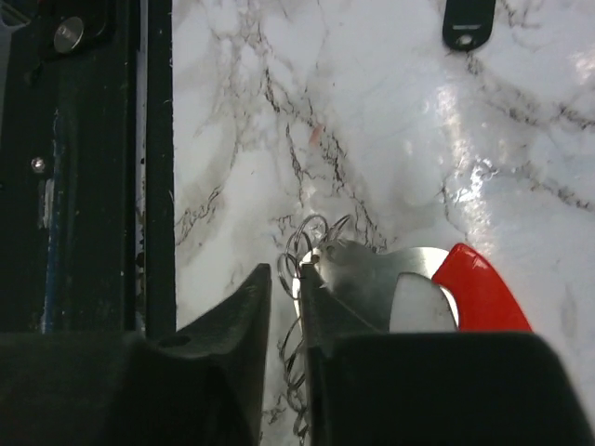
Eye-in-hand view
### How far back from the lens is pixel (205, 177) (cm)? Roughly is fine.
21 cm

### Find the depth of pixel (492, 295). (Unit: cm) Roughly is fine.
14 cm

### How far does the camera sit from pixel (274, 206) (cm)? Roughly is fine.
19 cm

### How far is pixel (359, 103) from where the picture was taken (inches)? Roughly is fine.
7 in

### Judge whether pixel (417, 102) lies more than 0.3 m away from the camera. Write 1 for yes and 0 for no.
0

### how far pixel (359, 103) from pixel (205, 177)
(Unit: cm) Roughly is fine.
10 cm

